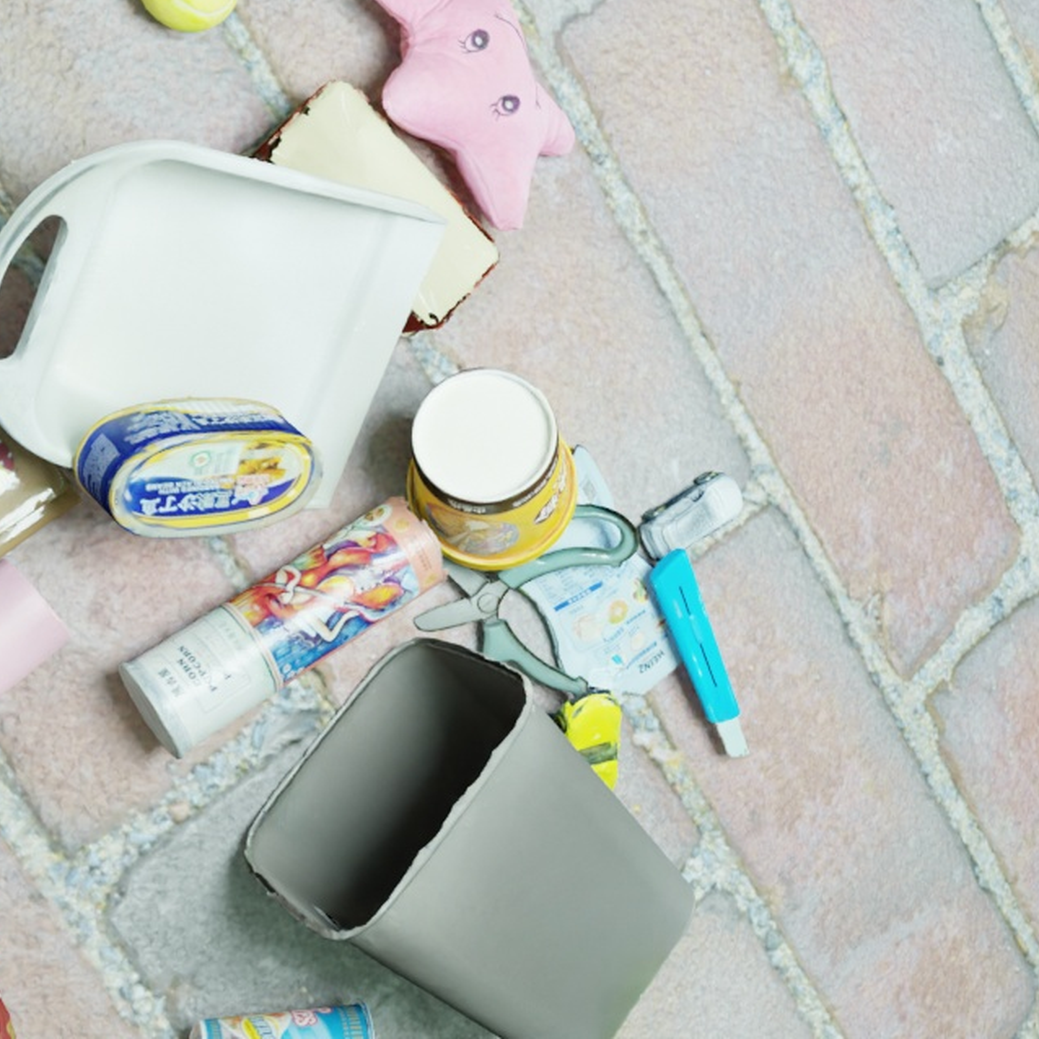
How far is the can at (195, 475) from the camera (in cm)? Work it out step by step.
Edge pixels: (74, 472), (317, 462)
Real size across the line of sight ~ 14.7 cm
Size in the image = sqrt((317 - 74)**2 + (472 - 462)**2) = 243 px
Focal length ~ 1490 px
Depth = focal length * real size / size in the image = 1490 * 14.7 / 243 = 90.1 cm
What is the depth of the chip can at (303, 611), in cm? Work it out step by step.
Edge pixels: (141, 717), (432, 536)
Real size across the line of sight ~ 22.5 cm
Size in the image = sqrt((432 - 141)**2 + (717 - 536)**2) = 343 px
Depth = focal length * real size / size in the image = 1490 * 22.5 / 343 = 97.7 cm
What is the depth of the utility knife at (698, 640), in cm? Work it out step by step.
Edge pixels: (662, 557), (739, 757)
Real size across the line of sight ~ 16.0 cm
Size in the image = sqrt((739 - 662)**2 + (757 - 557)**2) = 214 px
Depth = focal length * real size / size in the image = 1490 * 16.0 / 214 = 111.4 cm
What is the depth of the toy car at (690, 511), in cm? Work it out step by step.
Edge pixels: (641, 542), (738, 485)
Real size across the line of sight ~ 8.6 cm
Size in the image = sqrt((738 - 641)**2 + (542 - 485)**2) = 113 px
Depth = focal length * real size / size in the image = 1490 * 8.6 / 113 = 113.4 cm
